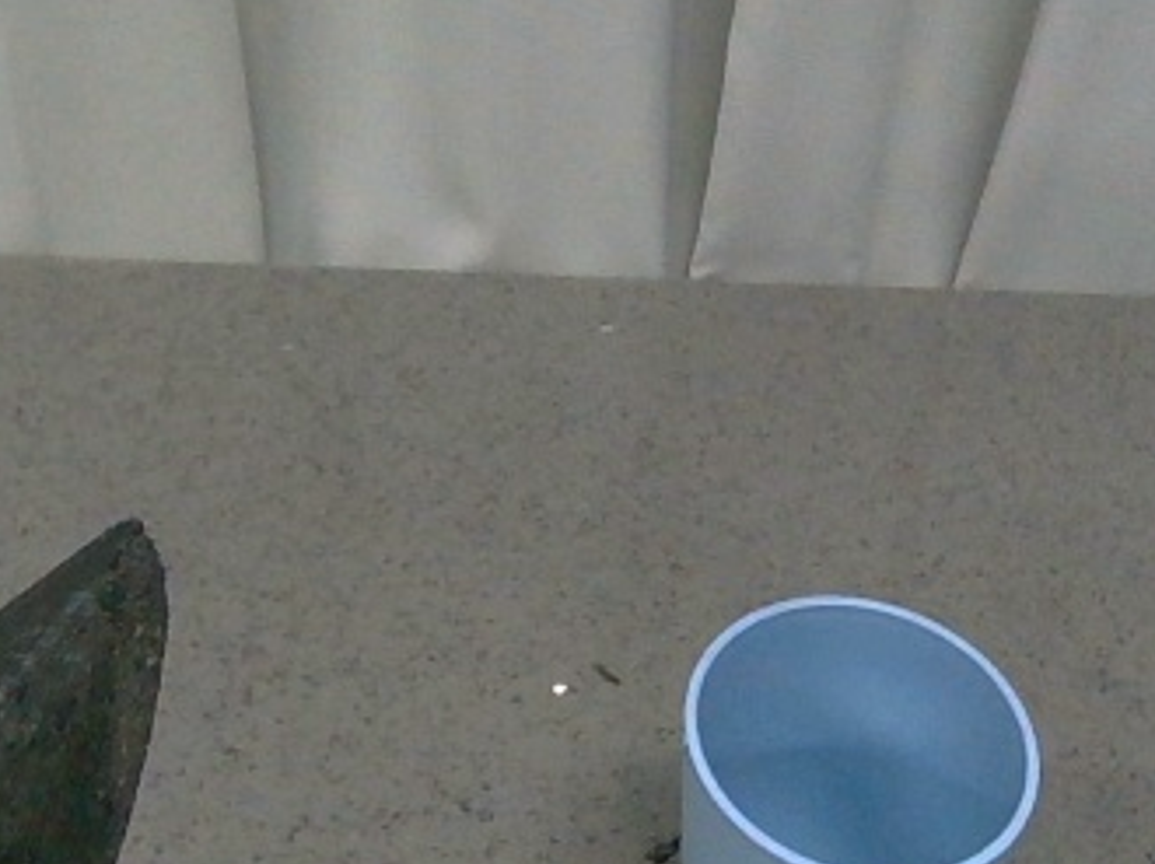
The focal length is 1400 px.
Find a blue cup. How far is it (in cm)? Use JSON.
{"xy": [852, 841], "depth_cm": 37.6}
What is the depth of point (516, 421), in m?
0.564
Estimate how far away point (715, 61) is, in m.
0.618
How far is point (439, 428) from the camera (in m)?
0.557
